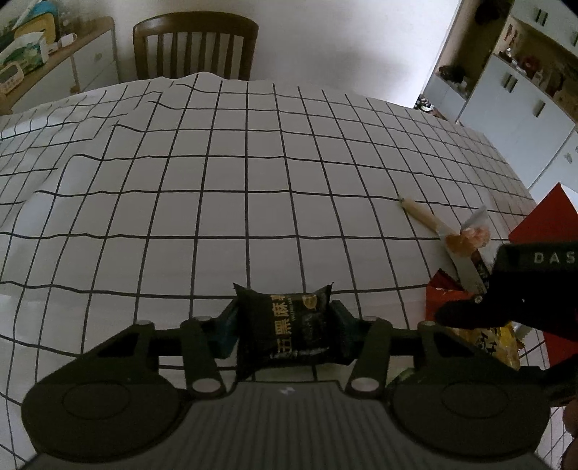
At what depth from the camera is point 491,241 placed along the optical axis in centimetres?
25.2

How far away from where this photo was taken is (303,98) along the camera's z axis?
341 millimetres

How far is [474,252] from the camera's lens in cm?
17.7

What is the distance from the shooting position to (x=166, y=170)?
224mm

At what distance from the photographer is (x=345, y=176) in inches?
10.13

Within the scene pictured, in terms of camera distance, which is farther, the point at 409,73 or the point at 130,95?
the point at 409,73

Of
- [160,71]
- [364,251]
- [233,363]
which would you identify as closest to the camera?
[233,363]

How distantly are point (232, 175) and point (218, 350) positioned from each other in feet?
0.563

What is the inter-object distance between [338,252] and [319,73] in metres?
0.974

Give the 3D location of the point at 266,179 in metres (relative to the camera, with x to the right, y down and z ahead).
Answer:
(-0.017, -0.055, 0.236)

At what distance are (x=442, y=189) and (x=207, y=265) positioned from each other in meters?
0.275

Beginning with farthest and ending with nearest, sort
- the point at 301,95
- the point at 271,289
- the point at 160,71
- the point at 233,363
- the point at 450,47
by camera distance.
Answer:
1. the point at 450,47
2. the point at 160,71
3. the point at 301,95
4. the point at 271,289
5. the point at 233,363

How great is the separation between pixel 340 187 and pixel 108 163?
230mm

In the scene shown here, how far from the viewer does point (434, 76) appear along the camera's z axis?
2123mm

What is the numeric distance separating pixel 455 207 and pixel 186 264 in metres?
0.287

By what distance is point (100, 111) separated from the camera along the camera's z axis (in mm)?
265

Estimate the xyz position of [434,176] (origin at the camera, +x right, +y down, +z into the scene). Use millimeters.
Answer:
(185, -80, 295)

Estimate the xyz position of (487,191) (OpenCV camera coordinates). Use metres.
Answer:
(0.294, -0.073, 0.310)

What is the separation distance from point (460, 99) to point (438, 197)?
8.203 ft

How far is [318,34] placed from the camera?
0.766m

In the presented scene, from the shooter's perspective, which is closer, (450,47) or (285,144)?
(285,144)

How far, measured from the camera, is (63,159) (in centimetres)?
21.0

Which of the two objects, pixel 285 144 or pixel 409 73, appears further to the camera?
pixel 409 73
